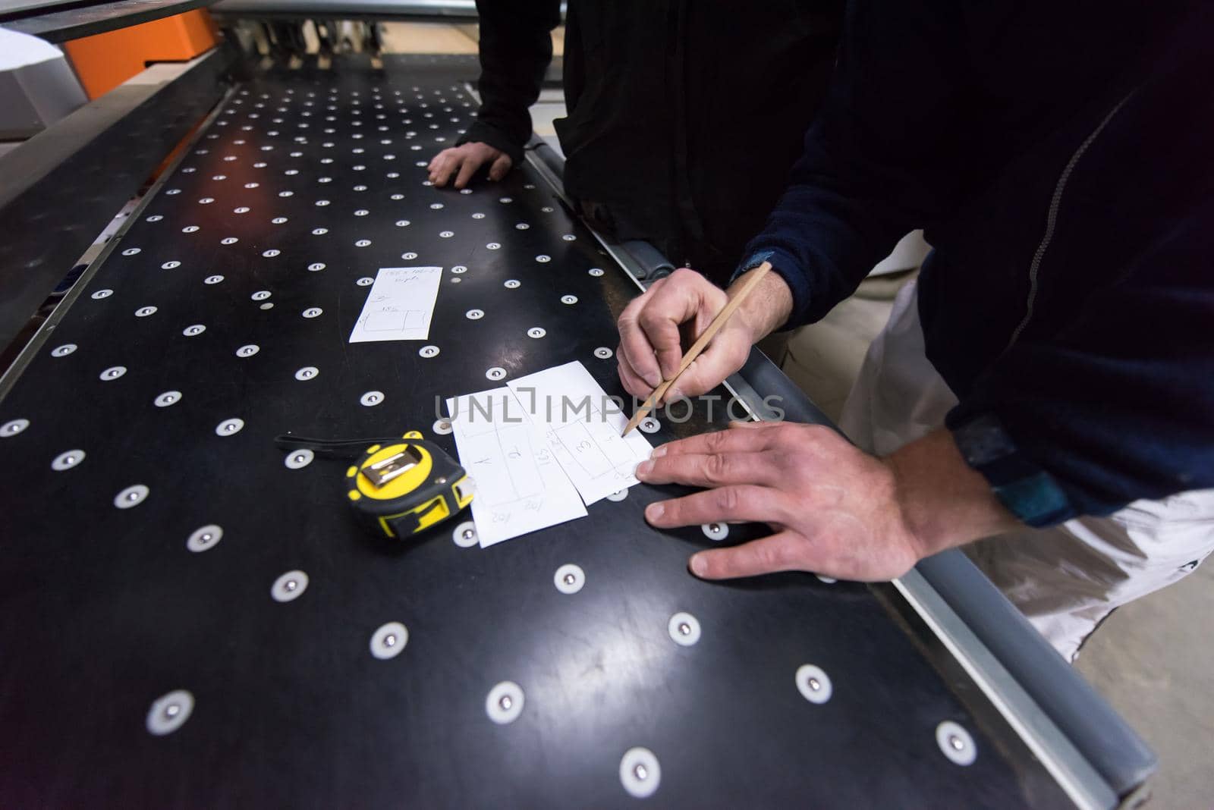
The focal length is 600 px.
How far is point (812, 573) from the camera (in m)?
0.340
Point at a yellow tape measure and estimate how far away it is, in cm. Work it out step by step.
Position in the image: (394, 481)
Edge pixels: (276, 441), (467, 503)
Size in the image = sqrt((467 - 276)^2 + (503 - 441)^2) = 201 px
True size: about 11.4 cm
Depth = focal length * true size / size in the image = 600 * 11.4 / 201 = 34.0 cm
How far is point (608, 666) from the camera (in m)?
0.301
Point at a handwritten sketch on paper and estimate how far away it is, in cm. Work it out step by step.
Position in the image: (509, 468)
Edge pixels: (471, 394), (540, 528)
Size in the image = sqrt((540 - 471)^2 + (528 - 394)^2) = 151 px
True size: about 9.6 cm
Depth = focal length * true size / size in the image = 600 * 9.6 / 151 = 38.1 cm
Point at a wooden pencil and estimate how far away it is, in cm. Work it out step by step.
Position in the image: (699, 344)
Edge pixels: (623, 434), (768, 262)
Size in the image = sqrt((768 - 623)^2 + (434 - 262)^2) = 225 px
True size: about 15.7 cm
Depth = focal length * true size / size in the image = 600 * 15.7 / 225 = 41.9 cm
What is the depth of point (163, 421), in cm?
39.4
